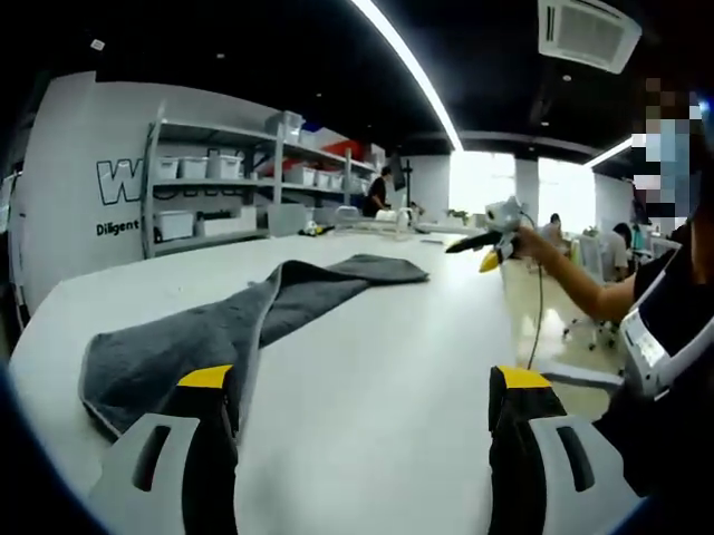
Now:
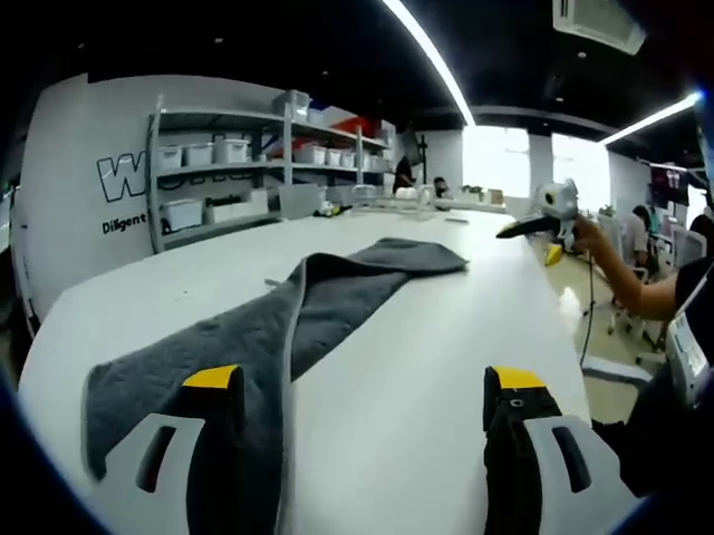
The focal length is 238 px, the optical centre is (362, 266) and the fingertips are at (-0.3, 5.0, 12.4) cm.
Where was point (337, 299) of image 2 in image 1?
[305, 295]
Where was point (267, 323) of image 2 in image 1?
[244, 306]
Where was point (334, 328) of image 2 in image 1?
[298, 315]
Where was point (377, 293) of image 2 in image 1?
[338, 293]
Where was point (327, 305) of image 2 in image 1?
[296, 299]
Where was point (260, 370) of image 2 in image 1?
[235, 337]
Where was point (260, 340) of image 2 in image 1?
[238, 317]
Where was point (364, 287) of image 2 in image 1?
[329, 288]
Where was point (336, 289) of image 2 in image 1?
[306, 289]
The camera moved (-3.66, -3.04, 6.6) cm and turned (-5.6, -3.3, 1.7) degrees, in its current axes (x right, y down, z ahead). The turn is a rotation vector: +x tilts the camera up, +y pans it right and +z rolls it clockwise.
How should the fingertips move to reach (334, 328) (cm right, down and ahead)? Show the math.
Same point in image 1: (298, 315)
Lens distortion: small
Corrected for the turn = (298, 315) rotated by (5.6, 3.3, -1.7) degrees = (314, 292)
Shift in y = 292 − 328 = -36 px
Pixels from centre = 292 − 266 = 26 px
Depth = (focal length × move down − pixels from centre × move ahead) / shift = (238 × (-3.04) − 26 × 6.6) / (-36) = (-723.52 − 171.6) / (-36) = -895.12 / (-36) = 24.9 cm
Right of the camera = (x − centre x) × depth / focal length = (334 − 362) × 24.9 / 238 = -2.9 cm
Down from the camera = (y − centre y) × depth / focal length = (328 − 266) × 24.9 / 238 = 6.5 cm
From the fingertips = (right, down, depth) − fingertips = (-2.9, 6.5, 24.9) − (-0.3, 5.0, 12.4) = (-2.6, 1.5, 12.5) cm
Is that point where the fingertips would close? no
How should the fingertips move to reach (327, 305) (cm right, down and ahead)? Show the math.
Same point in image 1: (296, 299)
Lens distortion: small
Corrected for the turn = (296, 299) rotated by (5.6, 3.3, -1.7) degrees = (312, 277)
Shift in y = 277 − 305 = -28 px
Pixels from centre = 277 − 266 = 11 px
Depth = (focal length × move down − pixels from centre × move ahead) / shift = (238 × (-3.04) − 11 × 6.6) / (-28) = (-723.52 − 72.6) / (-28) = -796.12 / (-28) = 28.4 cm
Right of the camera = (x − centre x) × depth / focal length = (327 − 362) × 28.4 / 238 = -4.2 cm
Down from the camera = (y − centre y) × depth / focal length = (305 − 266) × 28.4 / 238 = 4.7 cm
From the fingertips = (right, down, depth) − fingertips = (-4.2, 4.7, 28.4) − (-0.3, 5.0, 12.4) = (-3.9, -0.3, 16.0) cm
Is that point where the fingertips would close? no
